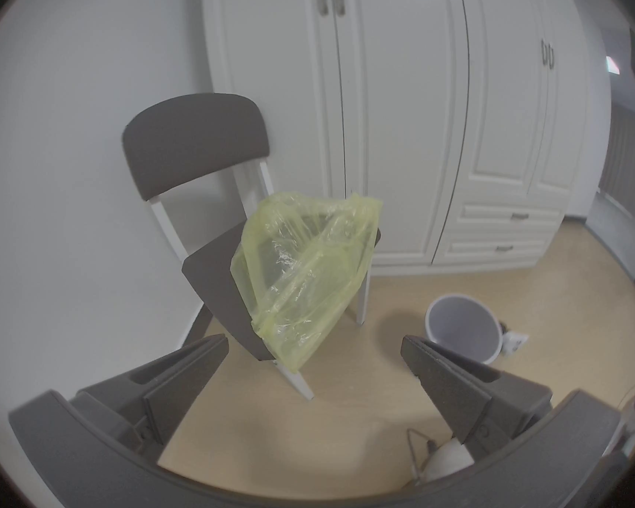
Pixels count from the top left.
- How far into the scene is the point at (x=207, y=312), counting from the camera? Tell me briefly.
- Roughly 76.4 cm from the viewpoint.
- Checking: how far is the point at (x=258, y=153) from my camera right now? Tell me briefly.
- Estimated at 51.2 cm.
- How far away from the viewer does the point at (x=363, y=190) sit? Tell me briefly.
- The point at (x=363, y=190) sits about 63.0 cm away.
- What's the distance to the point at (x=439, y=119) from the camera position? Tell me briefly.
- The point at (x=439, y=119) sits about 44.3 cm away.
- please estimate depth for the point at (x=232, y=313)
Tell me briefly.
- It's roughly 29.6 cm from the lens.
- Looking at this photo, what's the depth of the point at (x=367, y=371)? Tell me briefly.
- Its depth is about 57.8 cm.
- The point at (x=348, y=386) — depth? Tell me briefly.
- 55.0 cm from the camera.
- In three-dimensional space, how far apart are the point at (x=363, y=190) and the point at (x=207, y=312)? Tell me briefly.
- Best guess: 82.1 cm.
